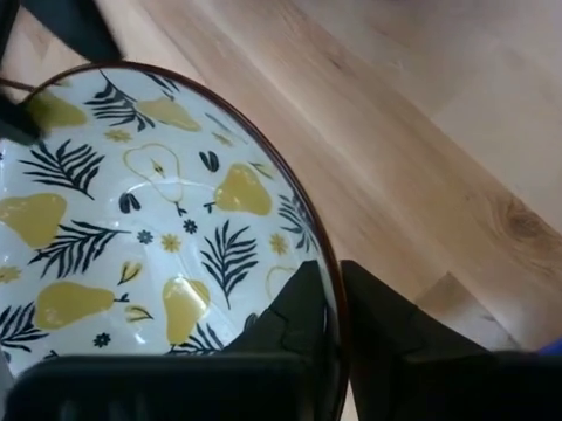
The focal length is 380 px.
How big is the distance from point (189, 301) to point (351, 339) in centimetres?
7.5

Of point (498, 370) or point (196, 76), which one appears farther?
point (196, 76)

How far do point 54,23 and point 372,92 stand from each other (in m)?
0.147

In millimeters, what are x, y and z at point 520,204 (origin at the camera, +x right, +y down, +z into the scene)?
(105, -3, 160)

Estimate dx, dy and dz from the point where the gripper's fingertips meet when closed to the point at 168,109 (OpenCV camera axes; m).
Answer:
(-0.048, -0.050, 0.005)

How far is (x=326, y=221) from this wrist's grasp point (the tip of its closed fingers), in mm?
111

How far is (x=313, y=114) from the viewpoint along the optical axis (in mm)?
226

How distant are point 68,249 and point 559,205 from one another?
7.72 inches

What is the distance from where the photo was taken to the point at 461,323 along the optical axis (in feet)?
0.567

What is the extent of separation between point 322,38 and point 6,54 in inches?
19.45

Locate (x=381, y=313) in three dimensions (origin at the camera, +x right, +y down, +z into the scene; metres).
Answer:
(0.019, 0.020, 0.072)

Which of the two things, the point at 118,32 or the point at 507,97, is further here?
the point at 118,32

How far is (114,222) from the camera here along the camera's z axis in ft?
0.472

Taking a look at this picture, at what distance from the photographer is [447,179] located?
179mm

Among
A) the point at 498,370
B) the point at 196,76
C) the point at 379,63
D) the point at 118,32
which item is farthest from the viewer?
the point at 118,32

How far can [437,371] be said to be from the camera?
0.047m

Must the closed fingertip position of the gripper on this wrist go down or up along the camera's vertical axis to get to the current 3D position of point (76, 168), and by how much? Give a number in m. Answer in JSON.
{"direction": "up", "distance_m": 0.035}

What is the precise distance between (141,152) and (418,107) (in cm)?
13.4

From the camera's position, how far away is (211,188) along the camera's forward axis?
0.405ft

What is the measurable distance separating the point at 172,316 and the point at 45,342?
0.046 meters

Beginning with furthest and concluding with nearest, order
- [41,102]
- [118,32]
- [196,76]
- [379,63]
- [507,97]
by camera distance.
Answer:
[118,32] > [196,76] > [379,63] > [507,97] > [41,102]

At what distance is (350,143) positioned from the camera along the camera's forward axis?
0.210 metres

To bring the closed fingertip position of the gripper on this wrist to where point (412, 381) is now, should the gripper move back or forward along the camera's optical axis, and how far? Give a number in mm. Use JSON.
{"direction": "back", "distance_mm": 55}

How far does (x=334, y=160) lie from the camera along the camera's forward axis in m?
0.216

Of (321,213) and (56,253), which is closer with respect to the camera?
(56,253)

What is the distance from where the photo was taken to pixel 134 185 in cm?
13.8

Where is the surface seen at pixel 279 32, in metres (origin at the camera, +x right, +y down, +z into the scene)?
(-0.001, -0.114, 0.243)
